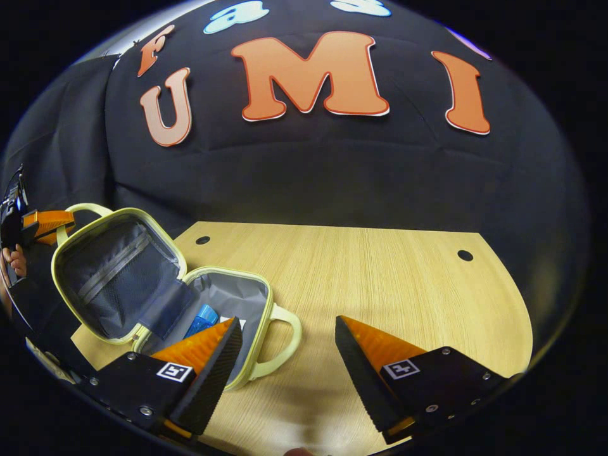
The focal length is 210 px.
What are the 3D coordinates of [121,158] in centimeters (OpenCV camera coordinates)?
(-80.4, -37.2, 58.3)

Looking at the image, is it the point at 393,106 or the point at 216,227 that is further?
the point at 216,227

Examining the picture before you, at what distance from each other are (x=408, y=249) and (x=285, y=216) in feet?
1.295

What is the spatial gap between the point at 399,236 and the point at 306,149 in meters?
0.393

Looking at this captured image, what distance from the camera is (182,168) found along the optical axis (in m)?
0.587

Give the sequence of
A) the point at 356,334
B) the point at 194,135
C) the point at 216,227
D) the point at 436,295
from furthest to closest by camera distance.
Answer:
the point at 216,227 → the point at 194,135 → the point at 436,295 → the point at 356,334

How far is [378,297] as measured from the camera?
38.3cm

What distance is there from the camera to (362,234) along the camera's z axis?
611 millimetres

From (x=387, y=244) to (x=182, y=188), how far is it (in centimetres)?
72.7

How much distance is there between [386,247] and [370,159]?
271 mm

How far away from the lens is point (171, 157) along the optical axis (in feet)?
1.846

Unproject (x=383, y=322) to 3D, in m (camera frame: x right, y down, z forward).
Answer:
(0.153, 0.198, 0.325)

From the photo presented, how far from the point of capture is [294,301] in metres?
0.396

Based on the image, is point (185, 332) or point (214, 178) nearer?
point (185, 332)

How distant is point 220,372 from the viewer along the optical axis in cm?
7.9

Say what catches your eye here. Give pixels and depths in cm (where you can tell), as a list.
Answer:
- table [384, 285]: 41.5 cm
- open suitcase [130, 285]
- skin care product [201, 318]: 30.3 cm

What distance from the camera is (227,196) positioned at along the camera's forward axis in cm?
64.1

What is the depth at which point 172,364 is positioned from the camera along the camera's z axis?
6.0 cm
